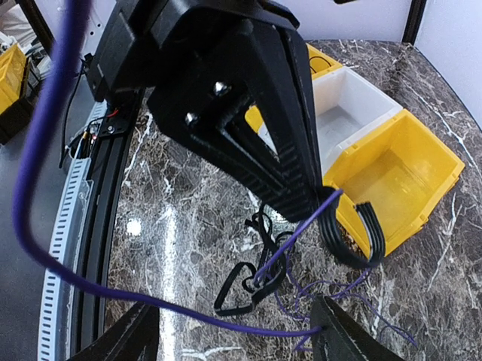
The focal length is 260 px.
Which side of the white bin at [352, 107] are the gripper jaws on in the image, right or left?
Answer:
Left
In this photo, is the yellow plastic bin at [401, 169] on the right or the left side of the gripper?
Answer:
Right
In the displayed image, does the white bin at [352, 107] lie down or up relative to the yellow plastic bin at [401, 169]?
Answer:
Up
